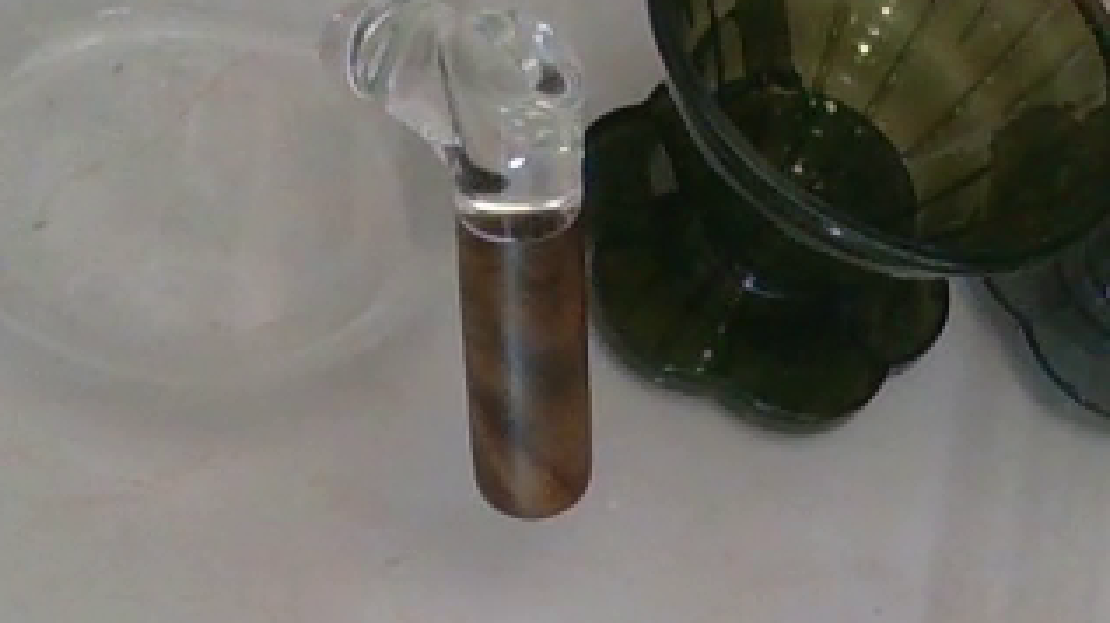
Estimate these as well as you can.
the brown handle_width	2.0 centimeters
the brown handle distance from lens	23.6 centimeters
